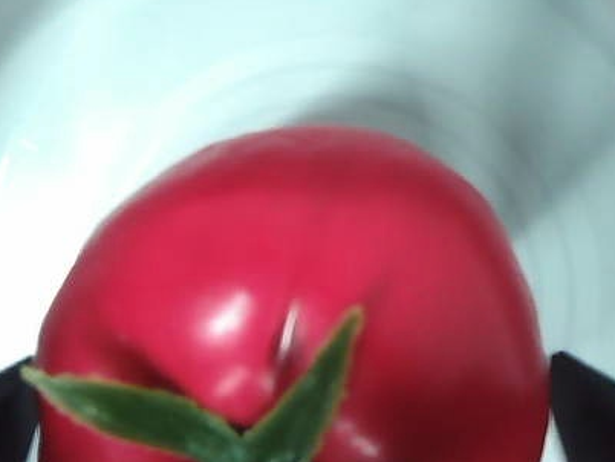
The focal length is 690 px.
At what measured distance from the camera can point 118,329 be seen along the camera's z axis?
0.08 metres

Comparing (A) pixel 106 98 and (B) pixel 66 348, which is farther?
(A) pixel 106 98

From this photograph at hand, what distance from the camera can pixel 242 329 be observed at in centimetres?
7.9

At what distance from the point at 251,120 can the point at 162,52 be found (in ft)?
0.07

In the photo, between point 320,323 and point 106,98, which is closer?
point 320,323

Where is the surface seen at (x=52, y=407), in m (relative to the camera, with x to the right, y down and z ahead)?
(-0.032, 0.022, 0.087)

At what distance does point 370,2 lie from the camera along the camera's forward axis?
5.45 inches

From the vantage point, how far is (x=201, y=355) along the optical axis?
80 mm

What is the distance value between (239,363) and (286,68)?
0.258 feet

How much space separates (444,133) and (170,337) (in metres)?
0.08

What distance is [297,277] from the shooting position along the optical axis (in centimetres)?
8.1

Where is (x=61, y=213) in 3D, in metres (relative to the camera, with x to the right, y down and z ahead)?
(-0.052, -0.004, 0.144)

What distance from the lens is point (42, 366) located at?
0.293ft

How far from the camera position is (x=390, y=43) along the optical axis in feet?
0.46

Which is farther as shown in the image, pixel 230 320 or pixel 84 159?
pixel 84 159

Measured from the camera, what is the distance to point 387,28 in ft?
0.46

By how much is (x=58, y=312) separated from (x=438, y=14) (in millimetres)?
93
